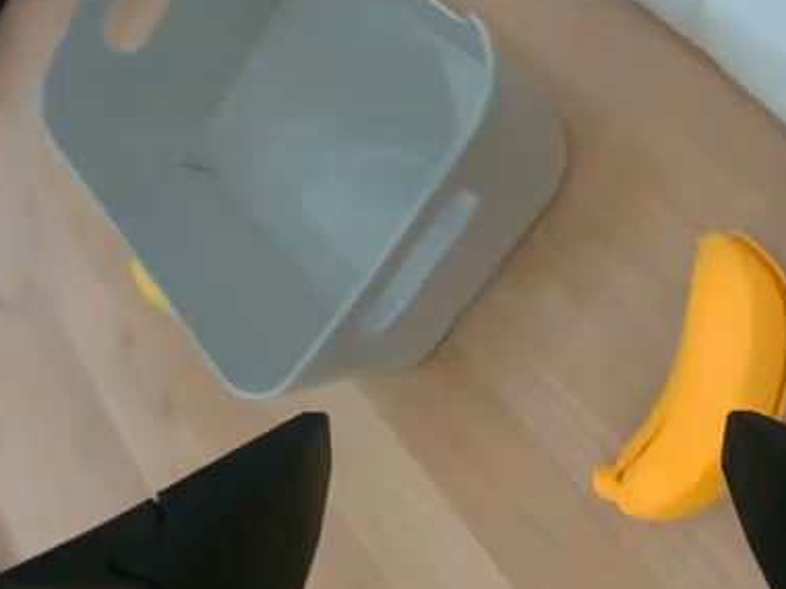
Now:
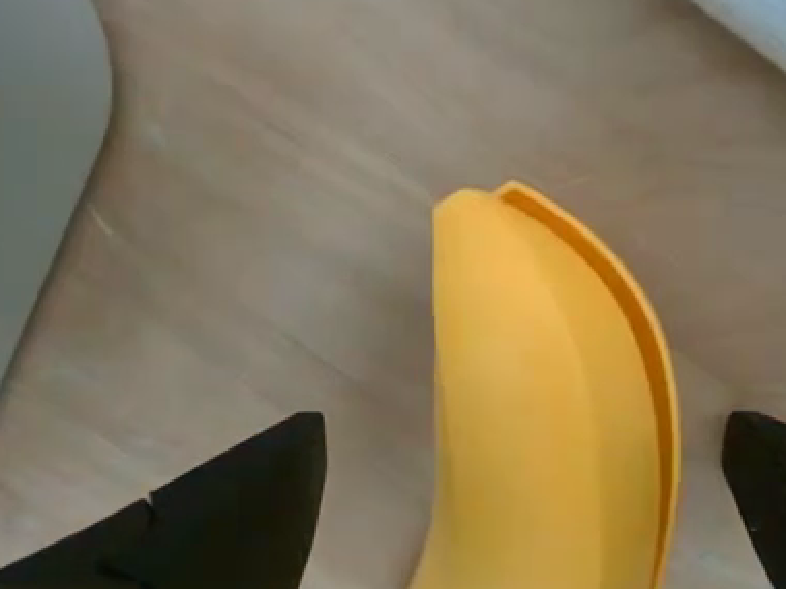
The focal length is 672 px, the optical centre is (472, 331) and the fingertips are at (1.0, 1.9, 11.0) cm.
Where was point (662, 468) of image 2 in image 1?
[784, 373]
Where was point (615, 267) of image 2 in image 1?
[783, 281]
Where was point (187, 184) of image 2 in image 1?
[586, 221]
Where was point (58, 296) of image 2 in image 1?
[511, 264]
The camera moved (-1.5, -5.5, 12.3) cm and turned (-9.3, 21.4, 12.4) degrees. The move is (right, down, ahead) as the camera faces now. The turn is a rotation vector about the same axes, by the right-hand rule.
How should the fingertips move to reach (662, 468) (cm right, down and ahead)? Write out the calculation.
In image 1: (784, 373)
Lens distortion: small
Corrected for the turn = (784, 373) rotated by (9.3, -21.4, -12.4) degrees = (506, 228)
Shift in y = 228 - 468 = -240 px
Pixels from centre = 228 - 331 = -103 px
Depth = (focal length × move down - pixels from centre × move ahead) / shift = (672 × (-5.5) - (-103) × 12.3) / (-240) = (-3696 - (-1266.9)) / (-240) = -2429.1 / (-240) = 10.1 cm
Right of the camera = (x - centre x) × depth / focal length = (662 - 472) × 10.1 / 672 = 2.9 cm
Down from the camera = (y - centre y) × depth / focal length = (468 - 331) × 10.1 / 672 = 2.1 cm
Offset = (right, down, depth) - fingertips = (2.9, 2.1, 10.1) - (1.0, 1.9, 11.0) = (1.9, 0.2, -0.9) cm
Between the fingers? yes
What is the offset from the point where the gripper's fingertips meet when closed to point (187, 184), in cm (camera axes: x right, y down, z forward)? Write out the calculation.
In image 1: (586, 221)
Lens distortion: small
Corrected for the turn = (586, 221) rotated by (9.3, -21.4, -12.4) degrees = (292, 107)
Shift in x = 292 - 187 = 105 px
Pixels from centre = 292 - 472 = -180 px
Depth = (focal length × move right - pixels from centre × move ahead) / shift = (672 × (-1.5) - (-180) × 12.3) / 105 = (-1008 - (-2214)) / 105 = 1206 / 105 = 11.5 cm
Right of the camera = (x - centre x) × depth / focal length = (187 - 472) × 11.5 / 672 = -4.9 cm
Down from the camera = (y - centre y) × depth / focal length = (184 - 331) × 11.5 / 672 = -2.5 cm
Offset = (right, down, depth) - fingertips = (-4.9, -2.5, 11.5) - (1.0, 1.9, 11.0) = (-5.9, -4.4, 0.5) cm
Between the fingers? no
